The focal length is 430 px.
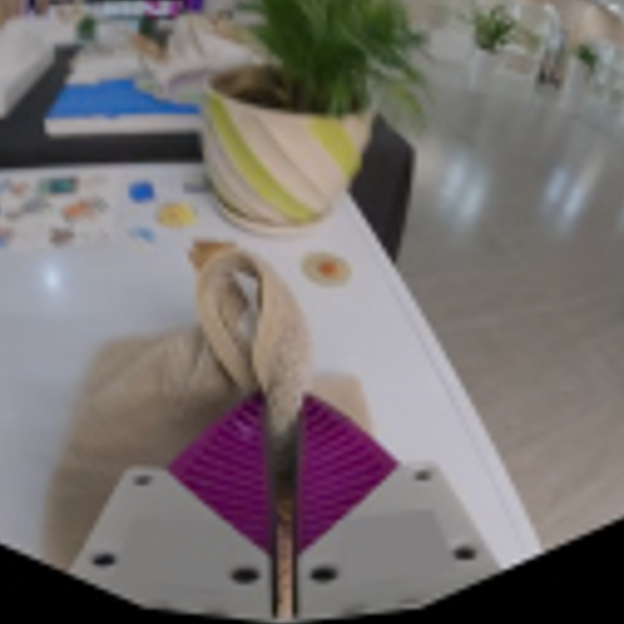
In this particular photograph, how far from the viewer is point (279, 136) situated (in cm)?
35.0

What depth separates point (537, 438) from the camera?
130.4 cm

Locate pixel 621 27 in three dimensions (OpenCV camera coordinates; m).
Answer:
(5.994, -4.795, 5.056)

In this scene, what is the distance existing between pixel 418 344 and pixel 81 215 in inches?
14.92

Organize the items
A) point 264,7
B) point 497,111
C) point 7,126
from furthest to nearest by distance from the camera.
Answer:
point 497,111, point 7,126, point 264,7

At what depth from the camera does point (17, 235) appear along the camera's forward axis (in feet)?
1.25

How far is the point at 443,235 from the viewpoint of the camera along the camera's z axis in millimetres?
2066

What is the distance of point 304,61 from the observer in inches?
13.01

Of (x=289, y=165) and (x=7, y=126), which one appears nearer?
(x=289, y=165)

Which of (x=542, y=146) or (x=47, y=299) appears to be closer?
(x=47, y=299)

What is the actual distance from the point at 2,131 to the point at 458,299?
1.67 meters

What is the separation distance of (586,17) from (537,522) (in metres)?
8.00

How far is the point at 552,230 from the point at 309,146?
2.49 metres

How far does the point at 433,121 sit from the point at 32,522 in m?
3.71

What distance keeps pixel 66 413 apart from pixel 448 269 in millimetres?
1801

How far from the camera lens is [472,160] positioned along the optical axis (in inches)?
111.80

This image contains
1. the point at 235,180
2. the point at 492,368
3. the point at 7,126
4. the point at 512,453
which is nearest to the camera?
the point at 235,180

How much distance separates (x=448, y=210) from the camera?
2249mm

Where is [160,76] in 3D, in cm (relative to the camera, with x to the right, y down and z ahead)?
(-25.7, -39.3, 62.6)

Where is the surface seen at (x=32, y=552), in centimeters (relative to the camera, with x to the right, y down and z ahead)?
(-16.8, 16.5, 19.6)

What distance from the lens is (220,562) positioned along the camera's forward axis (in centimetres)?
7.5

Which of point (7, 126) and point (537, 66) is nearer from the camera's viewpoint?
point (7, 126)

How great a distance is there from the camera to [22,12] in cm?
346.2
